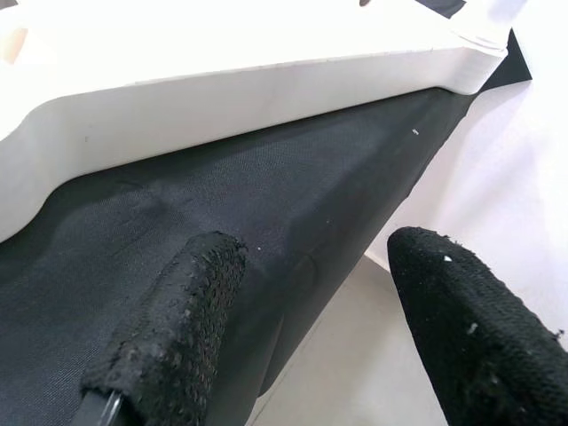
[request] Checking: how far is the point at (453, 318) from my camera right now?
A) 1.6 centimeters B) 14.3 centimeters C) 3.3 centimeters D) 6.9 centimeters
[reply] D
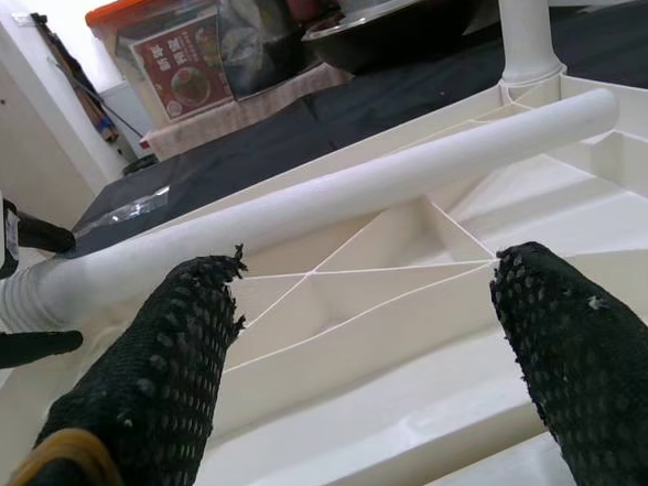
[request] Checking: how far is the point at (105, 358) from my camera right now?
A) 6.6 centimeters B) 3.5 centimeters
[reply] A
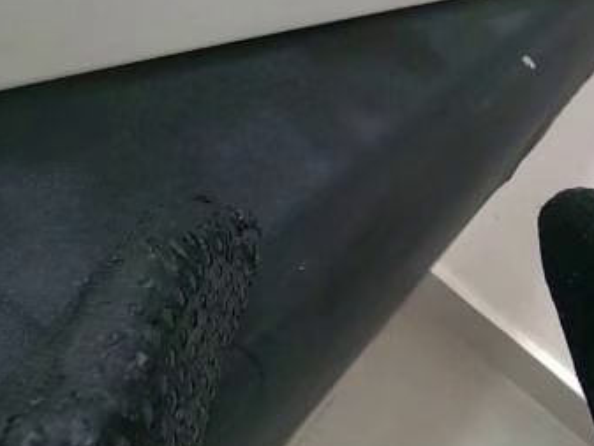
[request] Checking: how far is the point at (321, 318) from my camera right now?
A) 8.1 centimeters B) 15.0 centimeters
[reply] B
